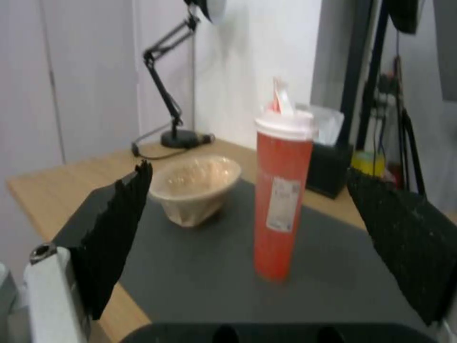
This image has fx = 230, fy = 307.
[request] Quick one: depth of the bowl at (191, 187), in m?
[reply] 0.529 m.
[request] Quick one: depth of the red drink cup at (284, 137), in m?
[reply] 0.288 m.
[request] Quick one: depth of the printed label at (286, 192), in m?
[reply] 0.311 m.
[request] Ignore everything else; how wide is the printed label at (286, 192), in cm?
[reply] 3.7 cm.
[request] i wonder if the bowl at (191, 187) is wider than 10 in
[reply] No.
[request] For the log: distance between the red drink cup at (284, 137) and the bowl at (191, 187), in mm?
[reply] 294 mm.
